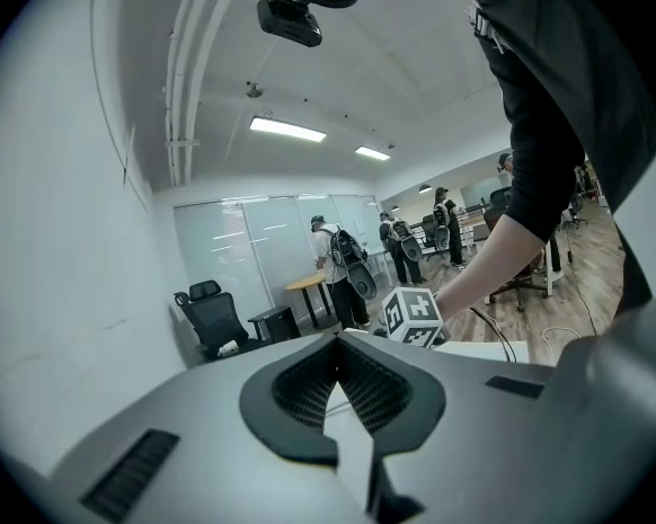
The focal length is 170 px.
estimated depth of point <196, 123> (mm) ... 1627
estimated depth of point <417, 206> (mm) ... 4443
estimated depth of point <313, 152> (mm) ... 3565
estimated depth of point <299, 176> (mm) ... 3537
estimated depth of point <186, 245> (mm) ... 2031
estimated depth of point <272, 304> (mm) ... 2750
